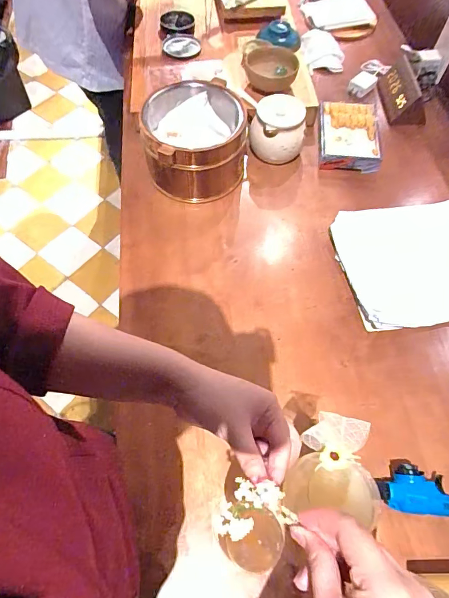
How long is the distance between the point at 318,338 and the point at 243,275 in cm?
17.2

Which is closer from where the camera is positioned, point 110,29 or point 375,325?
point 375,325

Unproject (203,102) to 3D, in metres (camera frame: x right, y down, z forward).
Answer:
(-0.041, -0.380, 0.740)

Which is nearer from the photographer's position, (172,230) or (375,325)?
(375,325)

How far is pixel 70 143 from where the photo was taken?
6.657 ft

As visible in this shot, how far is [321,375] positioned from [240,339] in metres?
0.140

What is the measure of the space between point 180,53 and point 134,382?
2.823 feet

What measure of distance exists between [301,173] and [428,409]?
1.655 feet

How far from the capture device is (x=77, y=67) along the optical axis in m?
1.059

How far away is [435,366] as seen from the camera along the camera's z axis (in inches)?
24.62

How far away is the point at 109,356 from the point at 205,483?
278 millimetres

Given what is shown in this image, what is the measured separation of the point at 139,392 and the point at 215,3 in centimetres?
97.8

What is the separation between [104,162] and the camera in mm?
2047

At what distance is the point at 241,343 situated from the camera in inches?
24.55

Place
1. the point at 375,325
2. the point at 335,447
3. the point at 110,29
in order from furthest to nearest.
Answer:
the point at 110,29 > the point at 375,325 > the point at 335,447

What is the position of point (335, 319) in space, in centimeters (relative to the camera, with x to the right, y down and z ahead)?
(18.8, 3.5, 64.9)

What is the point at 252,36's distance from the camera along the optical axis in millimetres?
924

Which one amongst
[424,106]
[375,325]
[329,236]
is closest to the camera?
[375,325]

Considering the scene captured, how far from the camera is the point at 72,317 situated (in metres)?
0.375

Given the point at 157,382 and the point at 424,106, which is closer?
the point at 157,382

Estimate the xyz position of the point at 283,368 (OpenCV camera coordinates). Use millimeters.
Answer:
(92, 109, 601)

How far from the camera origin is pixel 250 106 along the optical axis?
0.786m

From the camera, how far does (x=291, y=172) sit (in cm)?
80.5
